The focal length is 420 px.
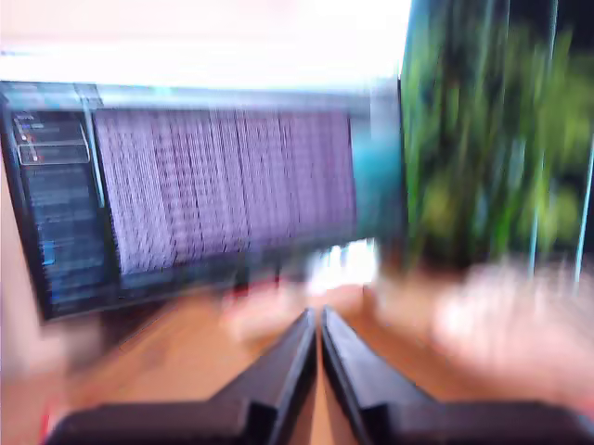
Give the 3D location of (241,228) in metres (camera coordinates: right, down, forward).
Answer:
(-0.092, -0.004, 0.587)

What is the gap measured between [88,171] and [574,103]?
28.04 inches

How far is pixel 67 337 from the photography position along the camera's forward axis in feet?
2.007

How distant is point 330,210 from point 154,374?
1.098ft

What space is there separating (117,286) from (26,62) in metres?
0.281

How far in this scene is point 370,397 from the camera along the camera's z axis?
0.259ft

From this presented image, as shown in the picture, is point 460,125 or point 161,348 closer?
point 161,348

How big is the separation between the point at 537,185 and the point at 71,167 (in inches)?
27.95

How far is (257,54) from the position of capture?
62.5cm

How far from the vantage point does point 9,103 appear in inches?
17.63

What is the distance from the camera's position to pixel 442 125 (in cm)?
77.1

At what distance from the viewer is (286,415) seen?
0.261 feet

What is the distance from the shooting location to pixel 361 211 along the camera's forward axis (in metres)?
0.698

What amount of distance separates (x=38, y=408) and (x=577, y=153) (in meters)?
0.845

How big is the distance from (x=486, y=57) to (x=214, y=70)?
454 mm

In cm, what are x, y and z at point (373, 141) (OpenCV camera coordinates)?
(10.7, -14.7, 68.2)

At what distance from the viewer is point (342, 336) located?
0.107 meters

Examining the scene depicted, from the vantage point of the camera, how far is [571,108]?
67.2 centimetres

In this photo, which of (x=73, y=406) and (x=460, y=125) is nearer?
(x=73, y=406)

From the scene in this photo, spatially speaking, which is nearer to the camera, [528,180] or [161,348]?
[161,348]

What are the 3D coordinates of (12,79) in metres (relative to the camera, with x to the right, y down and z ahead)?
(-0.331, -0.171, 0.472)
